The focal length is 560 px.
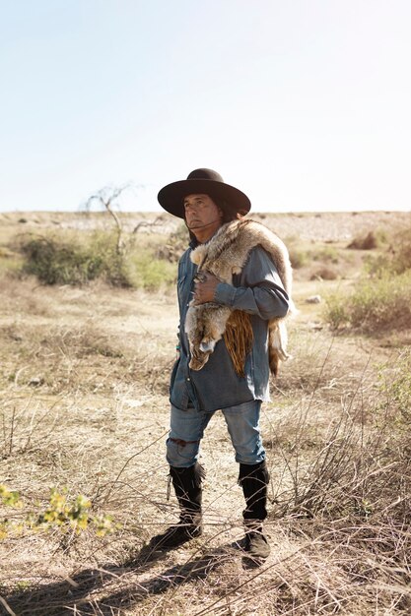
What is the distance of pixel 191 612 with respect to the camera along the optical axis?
2264mm

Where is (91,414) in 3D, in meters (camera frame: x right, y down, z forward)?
(-1.01, 0.95, 4.95)

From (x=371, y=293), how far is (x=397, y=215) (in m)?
12.6

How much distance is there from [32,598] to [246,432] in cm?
114

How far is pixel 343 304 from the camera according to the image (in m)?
9.94

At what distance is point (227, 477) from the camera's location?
12.4 ft

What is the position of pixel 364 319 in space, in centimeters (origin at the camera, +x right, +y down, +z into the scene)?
(273, 20, 959)

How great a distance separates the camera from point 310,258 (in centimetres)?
2562

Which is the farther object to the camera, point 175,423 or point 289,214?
point 289,214

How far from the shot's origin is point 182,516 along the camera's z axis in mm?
2818

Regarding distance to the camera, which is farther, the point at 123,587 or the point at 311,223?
the point at 311,223

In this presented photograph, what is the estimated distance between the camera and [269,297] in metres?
2.42

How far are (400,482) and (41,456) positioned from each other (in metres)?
2.31

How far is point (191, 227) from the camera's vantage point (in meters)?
2.65

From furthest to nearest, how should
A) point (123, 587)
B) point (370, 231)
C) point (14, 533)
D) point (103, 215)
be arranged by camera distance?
point (370, 231) > point (103, 215) > point (14, 533) > point (123, 587)

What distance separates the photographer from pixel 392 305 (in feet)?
30.7

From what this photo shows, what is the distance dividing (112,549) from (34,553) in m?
0.38

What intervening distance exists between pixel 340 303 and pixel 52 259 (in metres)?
8.78

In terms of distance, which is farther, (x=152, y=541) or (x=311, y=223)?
(x=311, y=223)

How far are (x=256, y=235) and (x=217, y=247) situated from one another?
0.19m

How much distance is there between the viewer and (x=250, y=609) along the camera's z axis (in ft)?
7.44

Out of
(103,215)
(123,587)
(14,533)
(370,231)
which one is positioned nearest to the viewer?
(123,587)

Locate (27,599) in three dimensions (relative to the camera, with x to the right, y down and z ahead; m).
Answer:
(-0.73, 1.20, 2.28)
